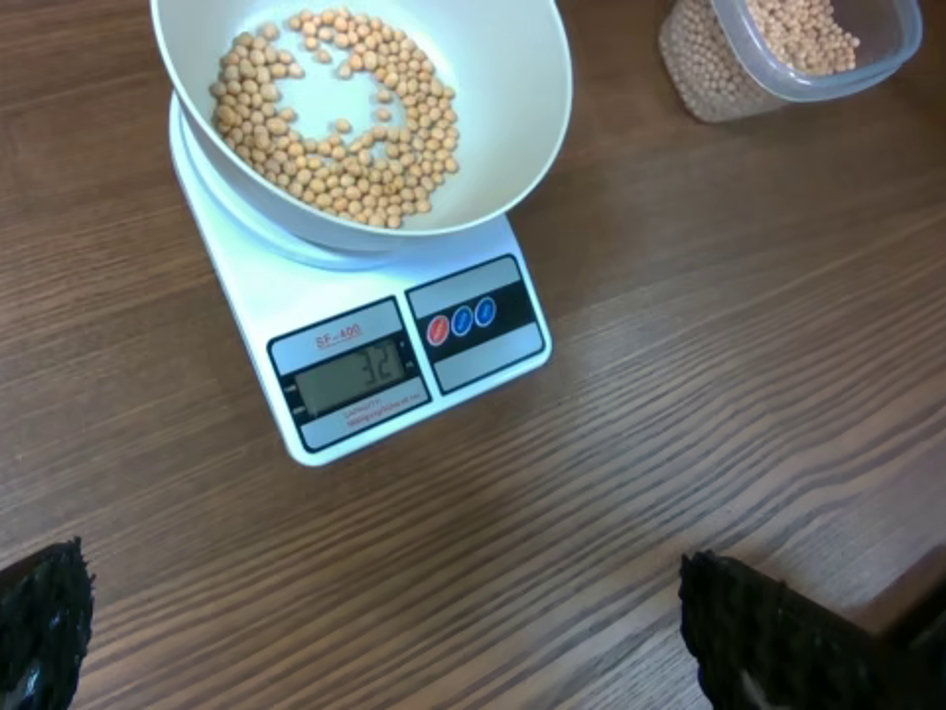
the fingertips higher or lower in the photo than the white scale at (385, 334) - lower
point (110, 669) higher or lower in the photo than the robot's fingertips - lower
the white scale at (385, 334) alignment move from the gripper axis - left: 0.3 inches, down: 2.1 inches
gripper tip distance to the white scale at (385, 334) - 8.6 inches
